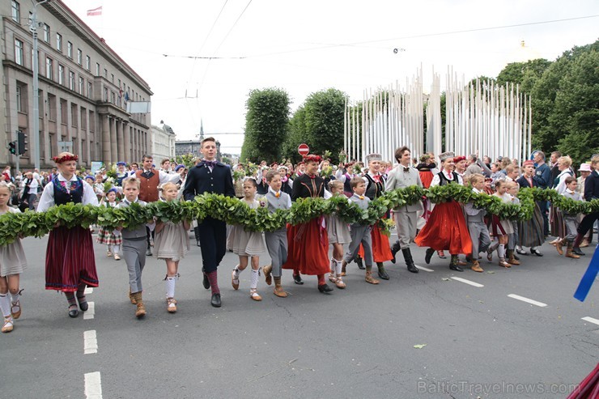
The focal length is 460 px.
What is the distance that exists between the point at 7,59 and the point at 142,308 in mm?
36618

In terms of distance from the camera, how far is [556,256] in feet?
33.5

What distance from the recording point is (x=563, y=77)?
38.0 metres

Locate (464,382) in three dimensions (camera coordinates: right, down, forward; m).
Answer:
(1.45, 1.61, 4.07)

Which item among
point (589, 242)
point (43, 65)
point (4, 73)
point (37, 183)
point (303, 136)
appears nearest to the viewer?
point (589, 242)

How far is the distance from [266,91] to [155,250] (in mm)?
51592

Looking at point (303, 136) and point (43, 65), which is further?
point (303, 136)

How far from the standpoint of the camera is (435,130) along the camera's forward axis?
22.1 metres

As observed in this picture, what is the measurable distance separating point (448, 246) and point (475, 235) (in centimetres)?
59

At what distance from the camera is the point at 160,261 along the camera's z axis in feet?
32.2

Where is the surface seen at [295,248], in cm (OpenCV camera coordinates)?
(-7, 78, 743)

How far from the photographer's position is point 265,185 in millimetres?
15953

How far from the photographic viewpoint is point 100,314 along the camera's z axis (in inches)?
243

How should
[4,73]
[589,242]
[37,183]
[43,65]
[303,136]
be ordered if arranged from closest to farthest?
[589,242], [37,183], [4,73], [43,65], [303,136]

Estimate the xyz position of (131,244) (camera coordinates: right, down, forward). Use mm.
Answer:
(-2258, 609, 6207)

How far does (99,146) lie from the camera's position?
59531mm

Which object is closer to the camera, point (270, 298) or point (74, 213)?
point (74, 213)

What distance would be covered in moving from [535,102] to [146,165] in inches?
1550

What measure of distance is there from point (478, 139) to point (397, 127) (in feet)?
13.2

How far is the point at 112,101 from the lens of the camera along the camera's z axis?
64812 millimetres

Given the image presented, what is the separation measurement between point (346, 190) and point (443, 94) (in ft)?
127

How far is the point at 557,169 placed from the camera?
44.8 ft

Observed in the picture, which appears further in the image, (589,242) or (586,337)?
(589,242)
